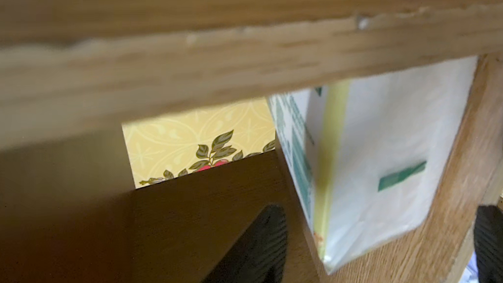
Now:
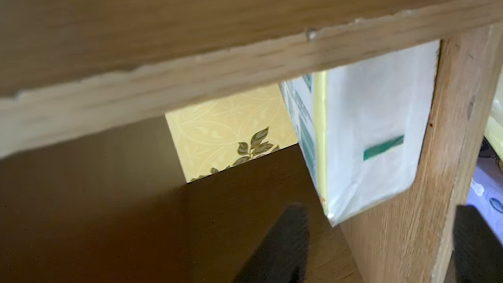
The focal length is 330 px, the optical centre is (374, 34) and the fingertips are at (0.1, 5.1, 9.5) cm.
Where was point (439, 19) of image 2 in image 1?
out of view
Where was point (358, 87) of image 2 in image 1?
[384, 100]
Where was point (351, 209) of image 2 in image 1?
[353, 252]
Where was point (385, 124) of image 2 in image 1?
[408, 146]
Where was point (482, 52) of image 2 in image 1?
out of view
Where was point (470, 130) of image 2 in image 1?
out of view
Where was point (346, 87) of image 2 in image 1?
[372, 98]
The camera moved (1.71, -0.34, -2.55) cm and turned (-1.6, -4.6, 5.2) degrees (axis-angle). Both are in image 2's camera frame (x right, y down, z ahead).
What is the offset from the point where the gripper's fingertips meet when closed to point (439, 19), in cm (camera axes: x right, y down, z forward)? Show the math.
Same point in image 1: out of view, so can't triangulate
Depth ≈ 9.7 cm
Right of the camera = (x - centre x) × depth / focal length = (439 - 374) × 9.7 / 330 = 1.9 cm
Down from the camera = (y - centre y) × depth / focal length = (19 - 34) × 9.7 / 330 = -0.4 cm
Offset = (right, down, depth) - fingertips = (1.9, -0.4, 9.7) - (0.1, 5.1, 9.5) = (1.8, -5.5, 0.2) cm
If I closed now, would that point be between the fingertips? no
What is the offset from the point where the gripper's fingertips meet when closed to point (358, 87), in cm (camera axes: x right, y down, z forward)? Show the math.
Same point in image 1: (384, 100)
Lens distortion: small
Corrected for the turn = (384, 100) rotated by (1.6, 4.6, -5.2) degrees = (416, 88)
Shift in x = 416 - 358 = 58 px
Pixels from centre = 416 - 374 = 42 px
Depth = (focal length × move right - pixels from centre × move ahead) / shift = (330 × 1.71 - 42 × (-2.55)) / 58 = (564.3 - (-107.1)) / 58 = 671.4 / 58 = 11.6 cm
Right of the camera ≈ -0.6 cm
Down from the camera ≈ 1.7 cm
Offset = (right, down, depth) - fingertips = (-0.6, 1.7, 11.6) - (0.1, 5.1, 9.5) = (-0.7, -3.4, 2.1) cm
If I closed now, would that point be between the fingertips? no
